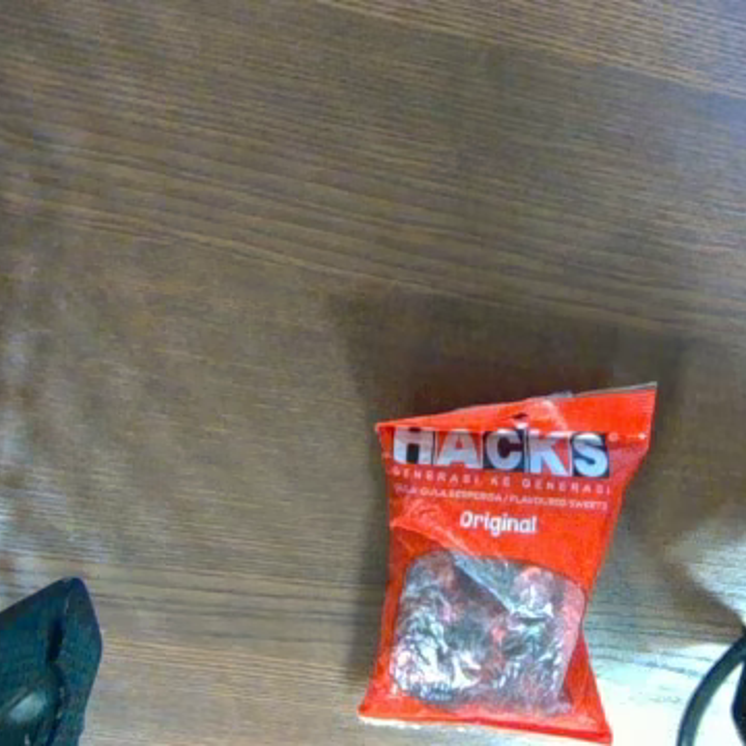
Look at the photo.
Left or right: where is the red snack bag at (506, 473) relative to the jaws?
Right.
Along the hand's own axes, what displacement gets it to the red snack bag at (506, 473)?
3.0 centimeters right / 8.3 centimeters down / 15.6 centimeters forward.
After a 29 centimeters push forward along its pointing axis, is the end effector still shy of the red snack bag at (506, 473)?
No.
